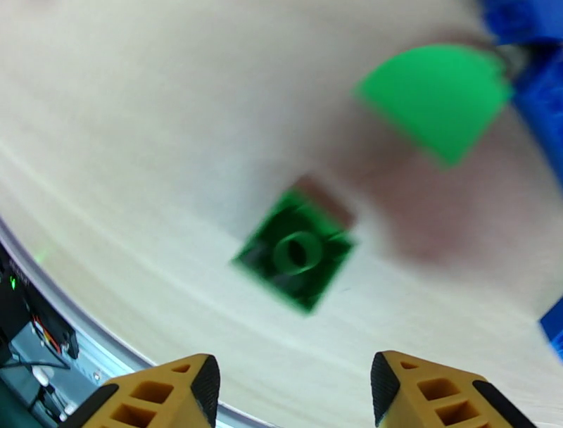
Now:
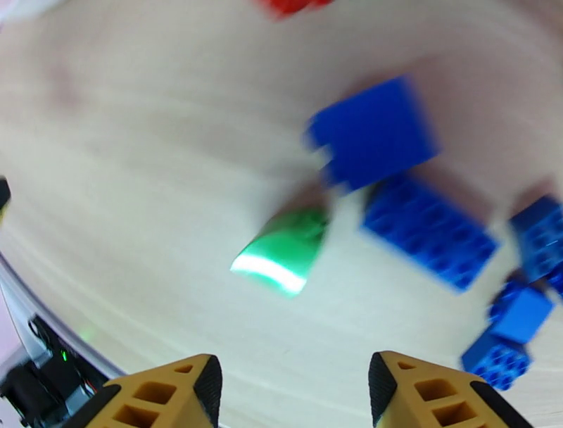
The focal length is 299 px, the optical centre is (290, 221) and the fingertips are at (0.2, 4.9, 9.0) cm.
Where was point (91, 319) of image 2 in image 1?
[51, 234]
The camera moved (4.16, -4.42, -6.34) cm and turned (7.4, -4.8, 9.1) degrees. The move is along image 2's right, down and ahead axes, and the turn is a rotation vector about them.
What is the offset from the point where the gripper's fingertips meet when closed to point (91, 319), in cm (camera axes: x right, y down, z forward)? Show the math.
Match in image 1: (51, 234)
Lens distortion: too large to triangulate
Depth ≈ 23.9 cm
Right of the camera ≈ -20.6 cm
Down from the camera ≈ 10.1 cm
Offset = (right, down, depth) - fingertips = (-20.6, 10.1, 23.9) - (0.2, 4.9, 9.0) = (-20.8, 5.2, 14.9) cm
Would closing now pinch that exact spot? no
